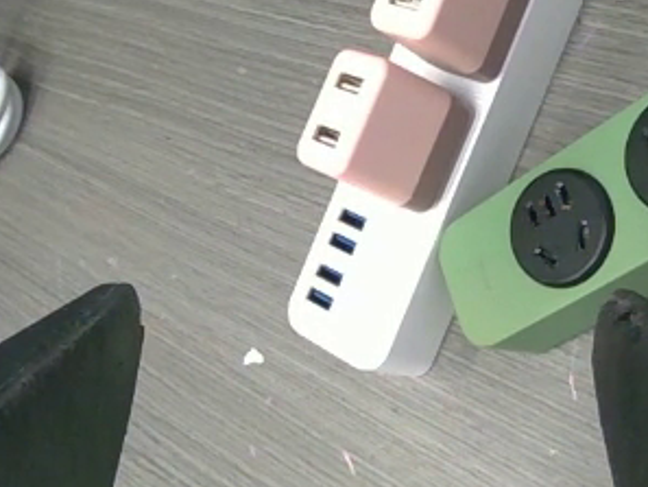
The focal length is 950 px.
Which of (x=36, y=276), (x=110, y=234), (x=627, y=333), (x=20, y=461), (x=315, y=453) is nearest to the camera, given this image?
(x=20, y=461)

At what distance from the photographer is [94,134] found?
494 mm

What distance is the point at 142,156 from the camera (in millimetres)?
466

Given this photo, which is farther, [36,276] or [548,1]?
[36,276]

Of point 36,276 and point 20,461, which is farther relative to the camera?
point 36,276

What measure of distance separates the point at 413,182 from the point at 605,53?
85 millimetres

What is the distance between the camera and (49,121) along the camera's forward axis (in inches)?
20.45

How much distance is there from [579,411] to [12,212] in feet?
1.120

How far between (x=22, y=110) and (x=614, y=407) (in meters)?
0.464

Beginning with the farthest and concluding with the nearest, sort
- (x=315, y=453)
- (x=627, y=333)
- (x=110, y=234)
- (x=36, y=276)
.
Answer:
(x=36, y=276)
(x=110, y=234)
(x=315, y=453)
(x=627, y=333)

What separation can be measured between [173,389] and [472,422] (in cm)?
15.1

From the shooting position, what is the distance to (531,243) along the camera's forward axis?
0.290 metres

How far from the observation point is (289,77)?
1.361 feet

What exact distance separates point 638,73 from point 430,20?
0.084 m

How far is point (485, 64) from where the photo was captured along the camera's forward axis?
0.304 meters

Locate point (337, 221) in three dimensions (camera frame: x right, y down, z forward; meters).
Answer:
(0.005, -0.008, 0.346)

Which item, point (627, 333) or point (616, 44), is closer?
point (627, 333)

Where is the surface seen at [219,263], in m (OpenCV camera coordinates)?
(-0.045, 0.008, 0.423)

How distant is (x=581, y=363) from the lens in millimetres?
311

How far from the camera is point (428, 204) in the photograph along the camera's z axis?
1.035ft

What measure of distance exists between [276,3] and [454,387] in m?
0.196

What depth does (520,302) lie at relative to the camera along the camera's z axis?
0.294m

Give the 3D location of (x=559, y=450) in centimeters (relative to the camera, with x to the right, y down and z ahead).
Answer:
(7.8, 6.8, 31.1)
